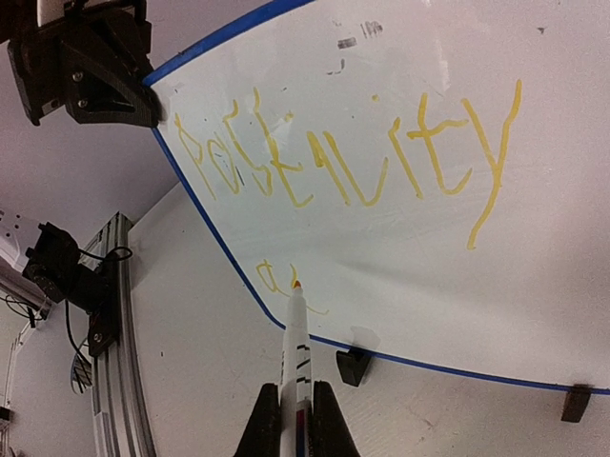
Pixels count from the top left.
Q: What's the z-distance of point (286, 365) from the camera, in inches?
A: Around 4.3 inches.
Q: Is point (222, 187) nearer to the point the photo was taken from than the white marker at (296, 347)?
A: No.
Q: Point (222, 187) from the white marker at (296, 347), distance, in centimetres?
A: Around 9.8 centimetres.
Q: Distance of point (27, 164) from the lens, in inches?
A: Around 17.8 inches.
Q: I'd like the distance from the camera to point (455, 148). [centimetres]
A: Around 9.4 centimetres.
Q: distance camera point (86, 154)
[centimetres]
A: Around 50.3 centimetres.
